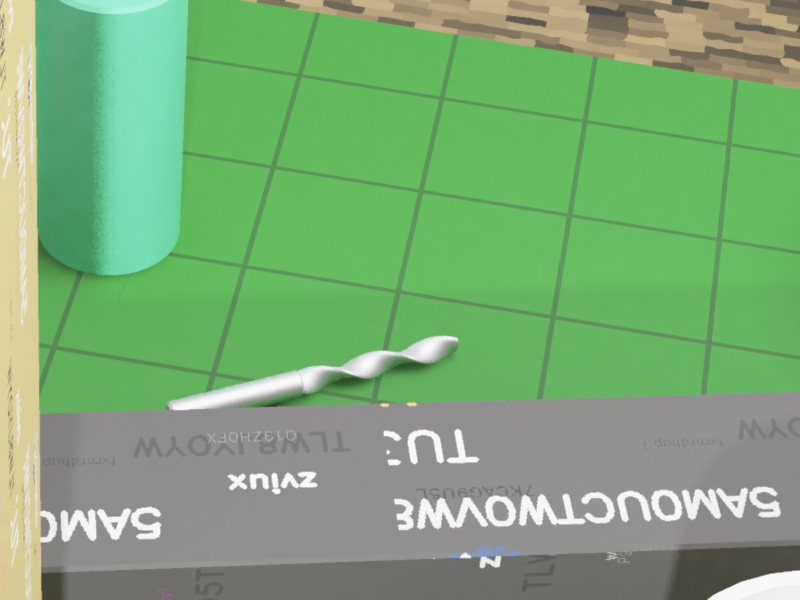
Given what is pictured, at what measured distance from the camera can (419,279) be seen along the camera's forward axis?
66.2cm

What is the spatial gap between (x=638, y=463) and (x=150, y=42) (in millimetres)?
143

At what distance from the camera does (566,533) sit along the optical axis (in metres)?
0.556

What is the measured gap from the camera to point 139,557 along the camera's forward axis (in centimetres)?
54.2

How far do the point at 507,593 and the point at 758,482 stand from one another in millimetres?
58

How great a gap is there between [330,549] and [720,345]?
14.4cm

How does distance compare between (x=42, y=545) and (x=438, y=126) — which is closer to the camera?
(x=42, y=545)

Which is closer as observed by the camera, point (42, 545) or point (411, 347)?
point (42, 545)

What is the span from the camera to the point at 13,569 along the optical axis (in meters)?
0.422

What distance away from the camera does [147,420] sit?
0.569m

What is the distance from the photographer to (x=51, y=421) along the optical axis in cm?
56.7

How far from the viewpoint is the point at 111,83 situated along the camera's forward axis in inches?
24.12

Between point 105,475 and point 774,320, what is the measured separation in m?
0.184

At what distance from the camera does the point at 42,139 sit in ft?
2.084

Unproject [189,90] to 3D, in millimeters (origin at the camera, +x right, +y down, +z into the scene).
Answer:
(-54, -53, 706)

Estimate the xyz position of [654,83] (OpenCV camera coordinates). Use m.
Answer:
(0.067, -0.057, 0.724)

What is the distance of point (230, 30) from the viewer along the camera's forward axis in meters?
0.725

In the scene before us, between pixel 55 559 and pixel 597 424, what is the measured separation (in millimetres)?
118

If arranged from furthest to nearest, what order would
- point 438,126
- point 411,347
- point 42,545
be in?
1. point 438,126
2. point 411,347
3. point 42,545

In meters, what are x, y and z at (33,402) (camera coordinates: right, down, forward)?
(-0.056, 0.016, 0.425)

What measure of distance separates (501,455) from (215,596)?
0.067 metres

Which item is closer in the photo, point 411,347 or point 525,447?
point 525,447

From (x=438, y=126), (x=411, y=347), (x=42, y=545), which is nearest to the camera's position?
(x=42, y=545)
